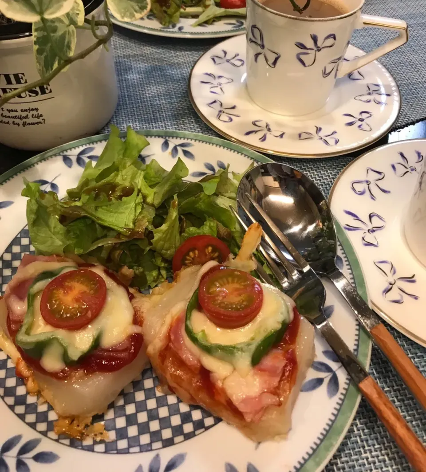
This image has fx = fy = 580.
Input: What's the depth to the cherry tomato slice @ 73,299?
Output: 0.260 meters
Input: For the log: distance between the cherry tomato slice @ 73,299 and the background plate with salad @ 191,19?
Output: 0.264 meters
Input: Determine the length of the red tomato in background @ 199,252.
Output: 0.028 meters
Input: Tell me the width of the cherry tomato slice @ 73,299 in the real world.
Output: 0.025 meters
